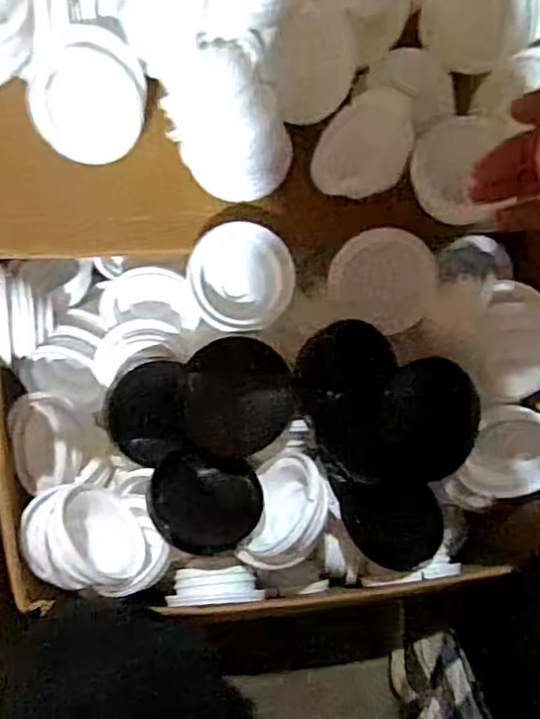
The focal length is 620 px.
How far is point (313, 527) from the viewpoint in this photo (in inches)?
18.05

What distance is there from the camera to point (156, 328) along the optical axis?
54.1 centimetres

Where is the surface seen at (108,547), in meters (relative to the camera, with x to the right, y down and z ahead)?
(-0.130, 0.152, 0.472)

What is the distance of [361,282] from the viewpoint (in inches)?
20.65

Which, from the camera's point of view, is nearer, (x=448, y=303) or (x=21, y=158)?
(x=448, y=303)

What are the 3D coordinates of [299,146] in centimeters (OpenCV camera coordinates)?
(2.1, -16.7, 54.2)

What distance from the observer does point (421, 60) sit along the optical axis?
21.85 inches

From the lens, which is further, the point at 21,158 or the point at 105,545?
the point at 21,158

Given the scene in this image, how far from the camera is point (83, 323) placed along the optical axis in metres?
0.568

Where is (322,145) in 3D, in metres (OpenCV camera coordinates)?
(0.039, -0.165, 0.536)

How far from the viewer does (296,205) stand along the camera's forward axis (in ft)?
1.781

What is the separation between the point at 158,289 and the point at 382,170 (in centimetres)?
20.6

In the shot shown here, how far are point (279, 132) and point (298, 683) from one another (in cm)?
67.1

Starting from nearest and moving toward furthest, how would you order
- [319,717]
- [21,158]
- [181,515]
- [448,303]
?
[181,515]
[448,303]
[21,158]
[319,717]

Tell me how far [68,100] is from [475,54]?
1.021 feet

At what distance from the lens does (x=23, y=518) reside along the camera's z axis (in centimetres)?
47.8

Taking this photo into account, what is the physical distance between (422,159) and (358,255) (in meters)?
0.080

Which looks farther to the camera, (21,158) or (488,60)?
(21,158)

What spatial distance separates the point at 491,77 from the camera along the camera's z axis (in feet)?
1.743

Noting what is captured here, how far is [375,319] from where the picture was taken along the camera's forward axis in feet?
1.718

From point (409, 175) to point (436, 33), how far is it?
0.115 m

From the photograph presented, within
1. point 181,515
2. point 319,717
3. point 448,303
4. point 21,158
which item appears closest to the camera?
point 181,515

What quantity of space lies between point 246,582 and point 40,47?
1.442ft
